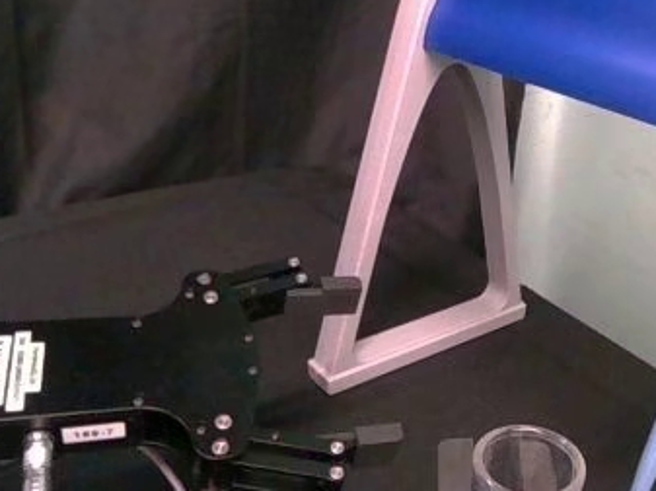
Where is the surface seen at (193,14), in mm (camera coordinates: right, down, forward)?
(-117, -204, 690)

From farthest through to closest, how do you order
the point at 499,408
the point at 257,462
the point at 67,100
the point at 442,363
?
the point at 67,100 > the point at 442,363 > the point at 499,408 > the point at 257,462

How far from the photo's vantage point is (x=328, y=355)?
475 millimetres

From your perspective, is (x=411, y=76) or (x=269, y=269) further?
(x=411, y=76)

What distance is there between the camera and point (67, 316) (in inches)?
22.24

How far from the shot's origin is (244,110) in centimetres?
75.5

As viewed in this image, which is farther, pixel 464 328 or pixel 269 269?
pixel 464 328

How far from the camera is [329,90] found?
2.584 feet

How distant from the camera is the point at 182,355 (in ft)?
1.011

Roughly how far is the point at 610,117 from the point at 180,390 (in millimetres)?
676

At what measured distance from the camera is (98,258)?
0.636 metres

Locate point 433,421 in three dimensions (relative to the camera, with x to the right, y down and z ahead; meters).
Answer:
(0.063, 0.104, 0.455)

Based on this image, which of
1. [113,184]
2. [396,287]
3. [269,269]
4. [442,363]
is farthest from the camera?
[113,184]

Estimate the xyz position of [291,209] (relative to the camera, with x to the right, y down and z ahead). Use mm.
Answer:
(-32, -33, 714)

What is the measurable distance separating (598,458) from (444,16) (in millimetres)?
262

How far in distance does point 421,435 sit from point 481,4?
242 millimetres

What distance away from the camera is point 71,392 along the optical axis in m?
0.289

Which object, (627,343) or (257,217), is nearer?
(257,217)

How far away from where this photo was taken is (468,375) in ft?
1.627

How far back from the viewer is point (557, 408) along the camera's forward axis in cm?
46.5

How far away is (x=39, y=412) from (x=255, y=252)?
0.370 metres

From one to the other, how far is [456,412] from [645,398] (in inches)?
4.92

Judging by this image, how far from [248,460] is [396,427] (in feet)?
0.189
